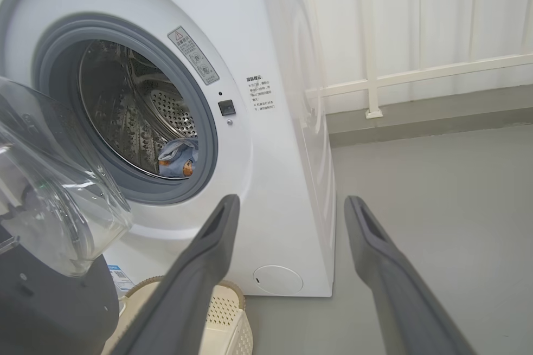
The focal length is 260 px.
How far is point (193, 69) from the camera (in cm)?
36.8
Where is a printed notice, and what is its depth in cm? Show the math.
Location: (179, 37)
Endpoints: (174, 30), (214, 81)
Apparent span = √((214 − 174)² + (81 − 30)²) = 65 px
Actual span ≈ 8.3 cm
Distance = focal length × actual span / apparent span = 260 × 8.3 / 65 = 33.2 cm
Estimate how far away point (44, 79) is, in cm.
41.3
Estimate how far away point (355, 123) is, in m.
1.126
